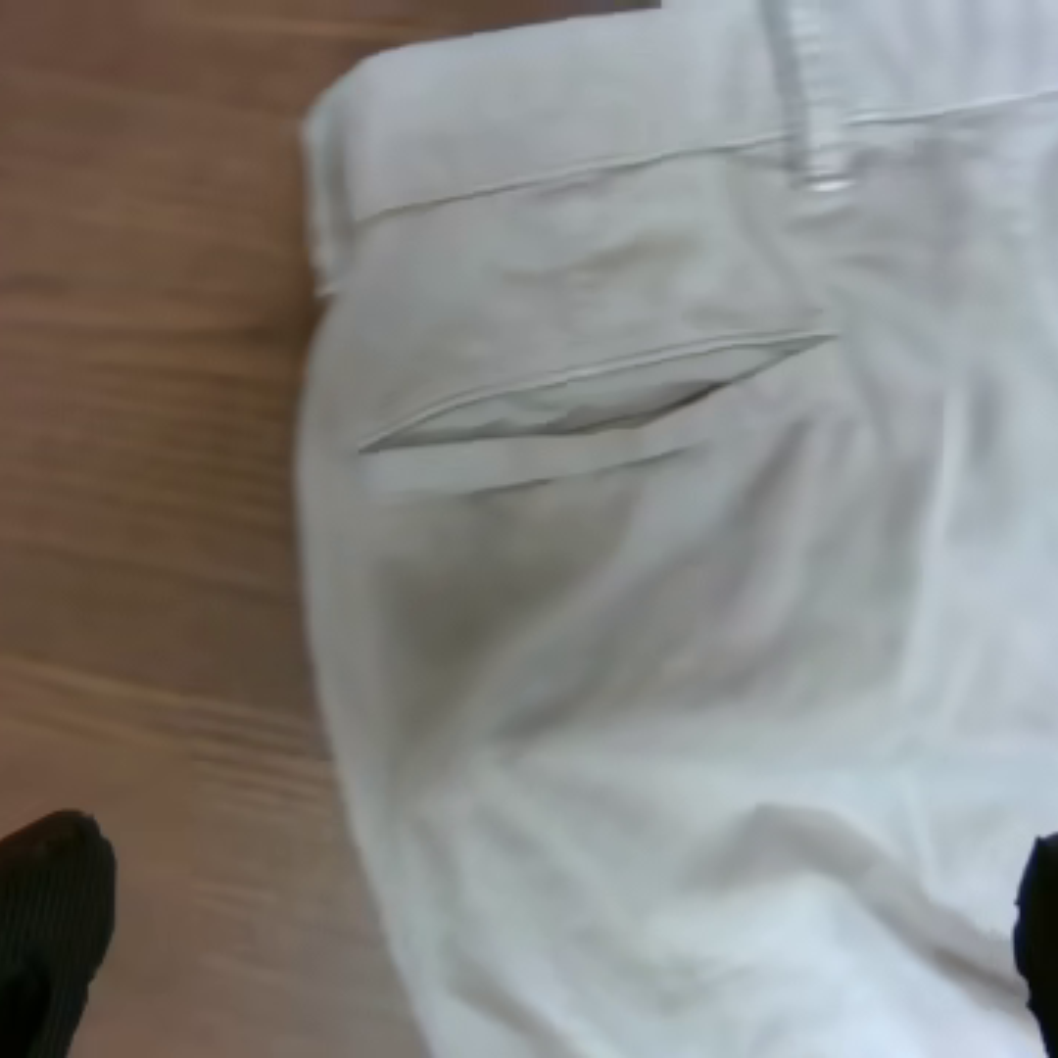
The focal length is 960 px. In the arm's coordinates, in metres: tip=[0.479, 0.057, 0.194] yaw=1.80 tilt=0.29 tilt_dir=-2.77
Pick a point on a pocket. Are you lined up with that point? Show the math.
Pocket: at (598, 398)
Going straight down, the gripper lands at: (595, 529)
Gap right in the image ≈ 0.000 m
Gap up in the image ≈ 0.040 m
Image right, in the arm's axes = (cos(yaw), sin(yaw)) = (cos(1.80), sin(1.80)) = (-0.227, 0.974)
Image up, in the arm's axes = (-sin(yaw), cos(yaw)) = (-0.974, -0.227)
Move = gap right × image right + gap up × image up = 0.000 × (-0.227, 0.974) + 0.040 × (-0.974, -0.227) = (-0.039, -0.009) m
New position = tip + move = (0.479, 0.057) + (-0.039, -0.009) = (0.440, 0.048) m
Distance to move = √((-0.039)² + (-0.009)²) = 0.040 m
Lined up (within 0.02 m)? 0.040 ≥ 0.02, so no
